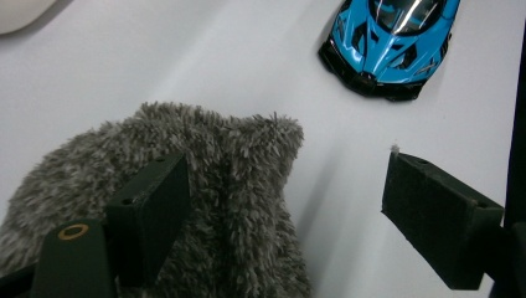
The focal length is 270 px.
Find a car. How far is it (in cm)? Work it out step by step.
Position in the image: (382, 51)
Endpoints: (319, 50), (447, 50)
Span in pixels = 447 - 319 = 128 px
True span ~ 7.4 cm
Distance = focal length * true span / span in pixels = 270 * 7.4 / 128 = 15.6 cm
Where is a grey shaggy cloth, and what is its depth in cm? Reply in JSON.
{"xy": [235, 258], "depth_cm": 9.5}
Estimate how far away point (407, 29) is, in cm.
15.8
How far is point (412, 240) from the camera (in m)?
0.085
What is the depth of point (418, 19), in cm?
16.0
